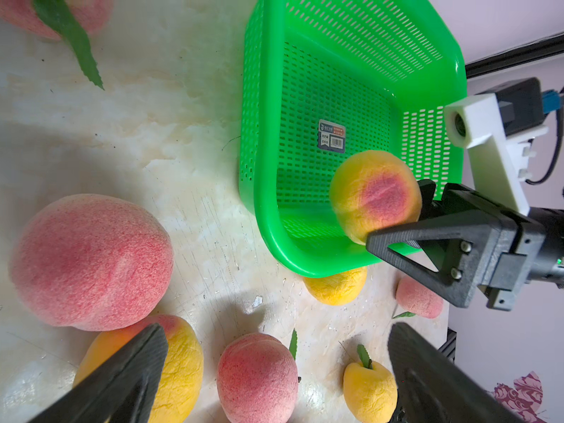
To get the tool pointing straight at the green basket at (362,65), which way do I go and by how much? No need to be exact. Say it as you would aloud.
Right by twelve centimetres, up by ten centimetres
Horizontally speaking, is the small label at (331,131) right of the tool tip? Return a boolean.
True
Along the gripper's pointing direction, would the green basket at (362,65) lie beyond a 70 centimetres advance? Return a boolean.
False
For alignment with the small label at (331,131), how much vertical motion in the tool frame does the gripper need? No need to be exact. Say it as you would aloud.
Up by three centimetres
